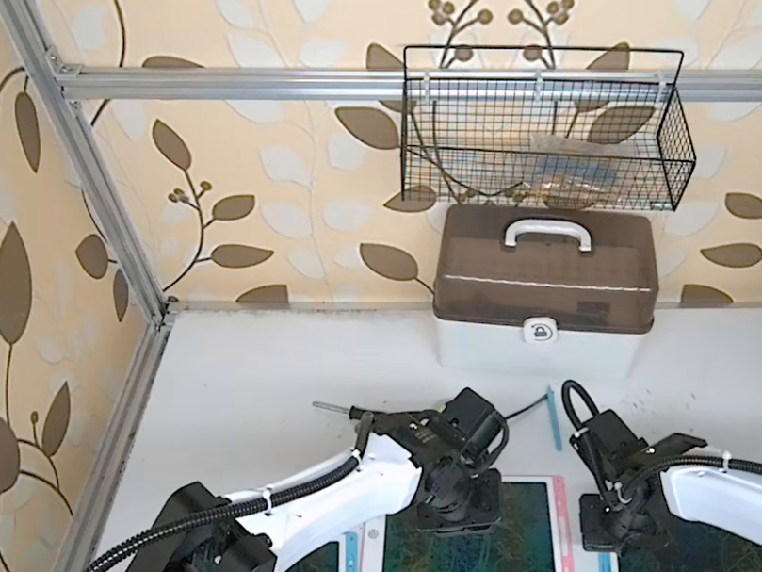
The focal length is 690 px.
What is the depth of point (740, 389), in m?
1.117
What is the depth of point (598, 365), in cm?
108.4
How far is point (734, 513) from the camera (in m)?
0.597
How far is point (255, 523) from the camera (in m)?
0.497
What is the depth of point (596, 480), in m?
0.758
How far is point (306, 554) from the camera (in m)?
0.537
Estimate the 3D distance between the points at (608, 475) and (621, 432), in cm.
5.6
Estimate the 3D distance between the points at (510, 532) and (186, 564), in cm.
52.1
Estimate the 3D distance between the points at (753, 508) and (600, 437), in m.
0.217
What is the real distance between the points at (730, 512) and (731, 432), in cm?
51.0
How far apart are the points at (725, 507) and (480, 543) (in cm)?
40.8
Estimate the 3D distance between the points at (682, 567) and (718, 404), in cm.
30.0
